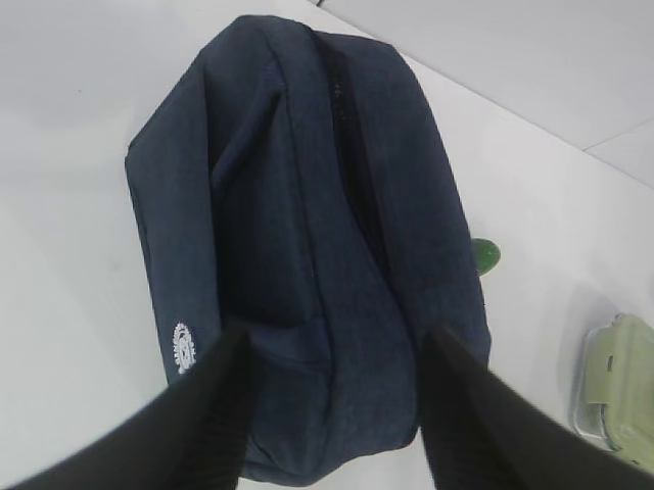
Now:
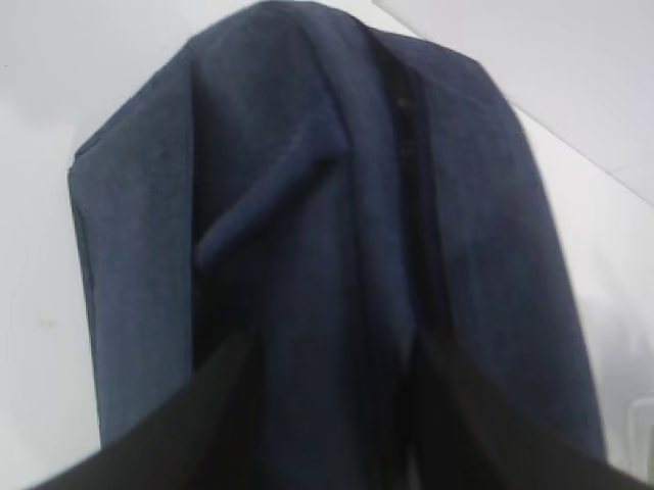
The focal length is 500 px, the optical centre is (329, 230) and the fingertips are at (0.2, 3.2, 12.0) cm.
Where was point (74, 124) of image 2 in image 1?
[124, 127]
